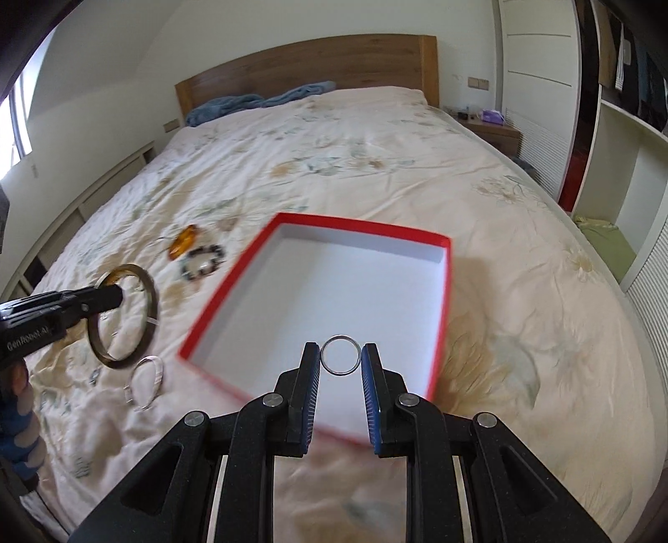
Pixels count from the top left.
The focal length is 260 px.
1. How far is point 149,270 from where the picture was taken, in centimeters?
around 35.1 cm
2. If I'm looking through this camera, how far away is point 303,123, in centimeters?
around 87.2 cm
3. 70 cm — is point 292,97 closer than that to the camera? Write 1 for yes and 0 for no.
0
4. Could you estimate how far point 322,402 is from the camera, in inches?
around 7.6 in
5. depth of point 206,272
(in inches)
around 12.4 in
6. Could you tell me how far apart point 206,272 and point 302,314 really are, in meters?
around 0.162 m
